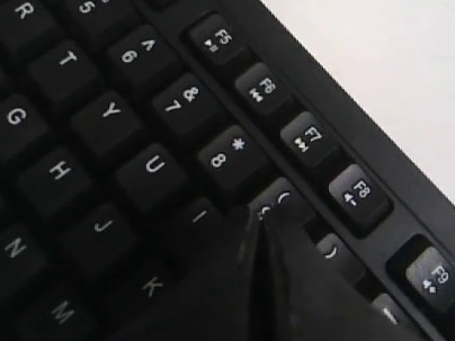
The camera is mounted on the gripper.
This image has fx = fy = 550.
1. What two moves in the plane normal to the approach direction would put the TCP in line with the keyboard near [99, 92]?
left by 4.3 cm / up by 2.8 cm
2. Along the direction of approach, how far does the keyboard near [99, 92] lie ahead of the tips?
around 4.4 cm
